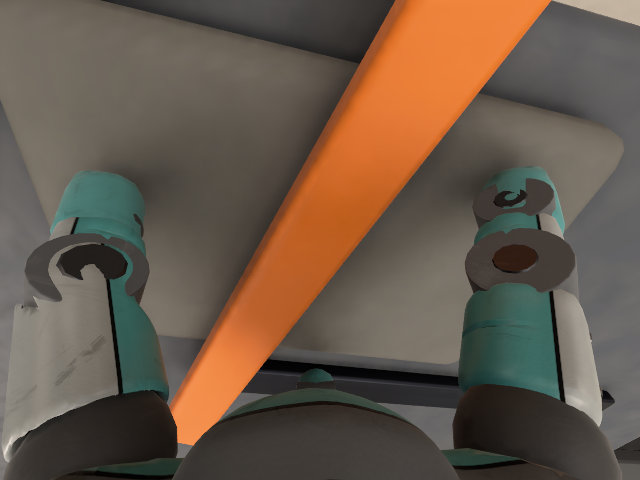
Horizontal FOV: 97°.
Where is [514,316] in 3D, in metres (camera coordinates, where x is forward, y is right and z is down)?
(0.060, 0.041, 0.016)

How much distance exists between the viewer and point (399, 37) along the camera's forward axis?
0.069 meters

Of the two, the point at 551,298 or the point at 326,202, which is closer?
the point at 551,298

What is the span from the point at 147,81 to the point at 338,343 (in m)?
0.154

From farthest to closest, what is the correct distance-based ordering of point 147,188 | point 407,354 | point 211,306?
1. point 407,354
2. point 211,306
3. point 147,188

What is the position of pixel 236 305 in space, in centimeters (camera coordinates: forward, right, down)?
(12.1, -3.5, 2.8)

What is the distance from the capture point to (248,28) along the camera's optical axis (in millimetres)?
107

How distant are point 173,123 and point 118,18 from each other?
0.103 ft

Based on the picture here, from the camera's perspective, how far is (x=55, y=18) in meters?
0.083

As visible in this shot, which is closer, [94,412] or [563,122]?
[94,412]

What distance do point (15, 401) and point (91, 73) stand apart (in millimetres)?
93

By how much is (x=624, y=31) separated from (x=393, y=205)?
117 millimetres

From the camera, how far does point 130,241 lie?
0.079 m

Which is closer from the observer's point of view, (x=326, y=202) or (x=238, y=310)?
(x=326, y=202)

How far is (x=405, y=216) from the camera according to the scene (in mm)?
122

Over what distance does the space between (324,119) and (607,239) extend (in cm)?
18.5

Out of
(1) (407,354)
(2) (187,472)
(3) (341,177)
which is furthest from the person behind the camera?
(1) (407,354)

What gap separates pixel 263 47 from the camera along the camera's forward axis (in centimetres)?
9.3

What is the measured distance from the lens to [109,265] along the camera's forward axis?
67 mm

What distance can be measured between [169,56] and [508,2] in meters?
0.093

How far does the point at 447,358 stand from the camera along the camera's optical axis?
0.183 meters

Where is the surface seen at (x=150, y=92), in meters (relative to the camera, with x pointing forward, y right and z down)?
(0.093, -0.056, -0.048)

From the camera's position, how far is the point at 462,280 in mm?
144
